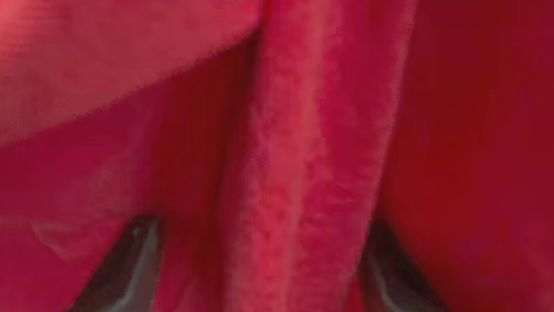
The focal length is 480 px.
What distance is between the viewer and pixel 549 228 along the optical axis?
70 millimetres

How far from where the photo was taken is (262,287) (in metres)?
0.087

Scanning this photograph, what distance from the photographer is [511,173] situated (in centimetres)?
7.3

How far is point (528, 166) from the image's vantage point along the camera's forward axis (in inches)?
2.81

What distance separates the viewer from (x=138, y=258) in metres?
0.086
